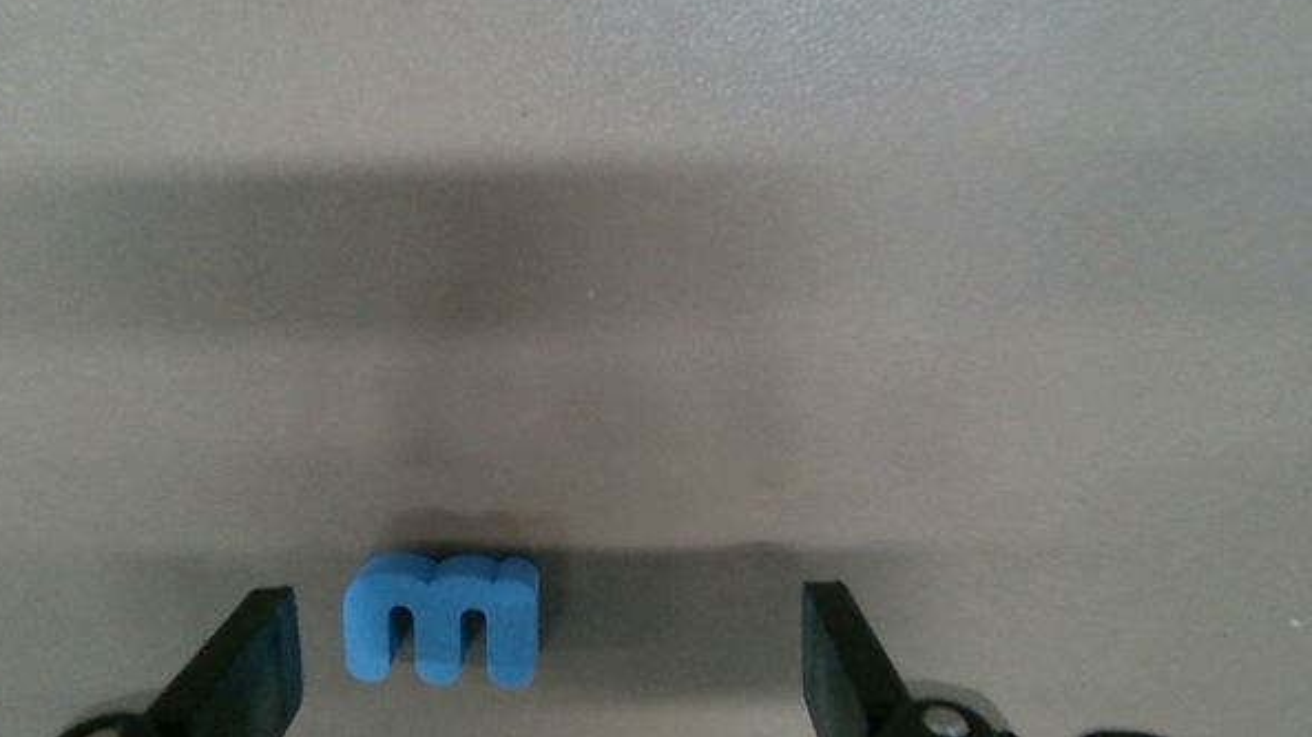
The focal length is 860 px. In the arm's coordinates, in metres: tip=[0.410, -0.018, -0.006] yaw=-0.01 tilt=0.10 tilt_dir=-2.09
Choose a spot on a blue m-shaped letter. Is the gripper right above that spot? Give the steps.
Blue m-shaped letter: at (443, 620)
Going straight down, the gripper lands at: (554, 589)
Gap right in the picture: about -0.020 m
Gap up in the picture: about 0.000 m
Picture right, in the arm's axes = (cos(yaw), sin(yaw)) = (cos(-0.01), sin(-0.01)) = (1.000, -0.010)
Picture up, in the arm's axes = (-sin(yaw), cos(yaw)) = (0.010, 1.000)
Move = gap right * picture right + gap up * picture up = -0.020 * (1.000, -0.010) + 0.000 * (0.010, 1.000) = (-0.020, 0.000) m
New position = tip + move = (0.410, -0.018) + (-0.020, 0.000) = (0.390, -0.018) m
Distance to move = sqrt((-0.020)^2 + 0.000^2) = 0.02000 m
Lined up (within 0.02 m)? 0.02000 >= 0.02, so no
